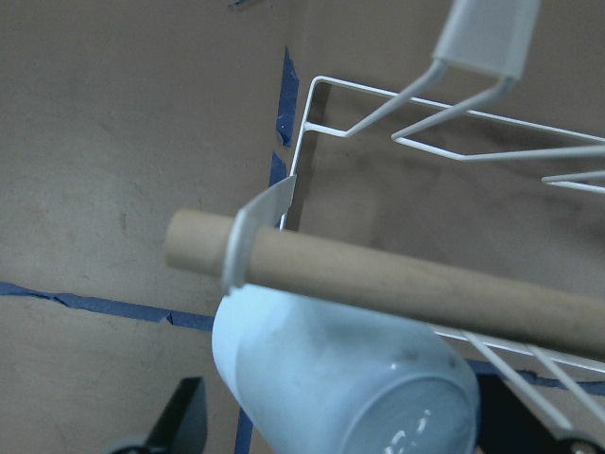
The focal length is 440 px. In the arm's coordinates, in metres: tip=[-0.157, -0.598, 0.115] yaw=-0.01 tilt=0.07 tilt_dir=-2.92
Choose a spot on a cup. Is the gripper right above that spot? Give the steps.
Cup: pixel (331, 378)
Going straight down, the gripper lands at: (336, 300)
Offset right in the picture: about -0.001 m
Offset up in the picture: about 0.020 m (measured parallel to the ground, though from here the point appears below the landing spot)
Picture right, in the arm's axes = (cos(yaw), sin(yaw)) = (cos(-0.01), sin(-0.01)) = (1.000, -0.010)
Picture up, in the arm's axes = (-sin(yaw), cos(yaw)) = (0.010, 1.000)
Move = offset right * picture right + offset up * picture up = -0.001 * (1.000, -0.010) + 0.020 * (0.010, 1.000) = (-0.001, 0.020) m
New position = tip + move = (-0.157, -0.598) + (-0.001, 0.020) = (-0.158, -0.578) m
Distance to move = sqrt((-0.001)^2 + 0.020^2) = 0.02002 m
Lined up (within 0.02 m)? 0.02002 >= 0.02, so no
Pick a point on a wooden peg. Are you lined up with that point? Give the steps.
Wooden peg: pixel (425, 284)
Going straight down, the gripper lands at: (336, 300)
Offset right in the picture: about 0.018 m
Offset up in the picture: about 0.054 m
Picture right, in the arm's axes = (cos(yaw), sin(yaw)) = (cos(-0.01), sin(-0.01)) = (1.000, -0.010)
Picture up, in the arm's axes = (-sin(yaw), cos(yaw)) = (0.010, 1.000)
Move = offset right * picture right + offset up * picture up = 0.018 * (1.000, -0.010) + 0.054 * (0.010, 1.000) = (0.019, 0.054) m
New position = tip + move = (-0.157, -0.598) + (0.019, 0.054) = (-0.138, -0.544) m
Distance to move = sqrt(0.019^2 + 0.054^2) = 0.057 m
Lined up (within 0.02 m)? 0.057 >= 0.02, so no
